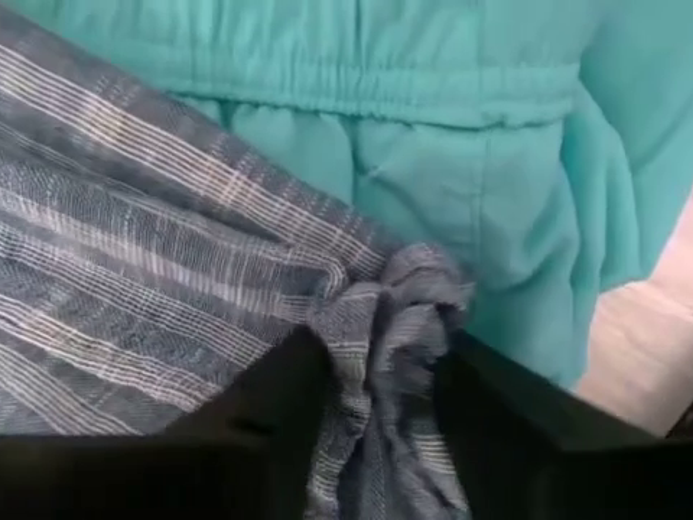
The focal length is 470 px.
**Compute the depth of the point at (442, 353) in camera coordinates. Reply in plain English.**
The camera is separated from the point at (442, 353) by 0.093 m.

**How far does the point at (443, 367) lie from the point of view of this shot? Reply in plain English.**
The point at (443, 367) is at a depth of 0.093 m.

**Report the depth value at the point at (477, 366). Reply in plain English.**
The point at (477, 366) appears at a camera distance of 0.086 m.

**How far does the camera sit from the point at (223, 165)? Reply in plain English.**
The z-distance from the camera to the point at (223, 165) is 0.092 m.

**What depth does the camera see the point at (254, 152) at? Reply in plain English.**
In camera coordinates, the point at (254, 152) has a depth of 0.096 m.

**The point at (442, 353) and the point at (443, 367): distance? Reply in plain English.**
The Euclidean distance from the point at (442, 353) to the point at (443, 367) measures 0.003 m.

